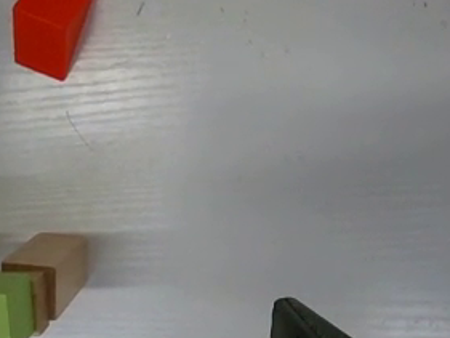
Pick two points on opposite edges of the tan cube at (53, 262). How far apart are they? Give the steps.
True size ≈ 3.2 cm
Opposite edges: (30, 241), (80, 288)
Apparent size = √((80 − 30)² + (288 − 241)²) = 69 px
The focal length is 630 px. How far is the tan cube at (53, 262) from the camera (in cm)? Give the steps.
Distance from the camera = focal length × true size ÷ apparent size = 630 × 3.2 ÷ 69 = 29.2 cm
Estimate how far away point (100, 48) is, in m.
0.285
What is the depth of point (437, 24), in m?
0.260
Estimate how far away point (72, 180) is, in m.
0.302
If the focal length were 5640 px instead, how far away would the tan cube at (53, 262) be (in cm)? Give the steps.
Distance from the camera = focal length × true size ÷ apparent size = 5640 × 3.2 ÷ 69 = 261.6 cm
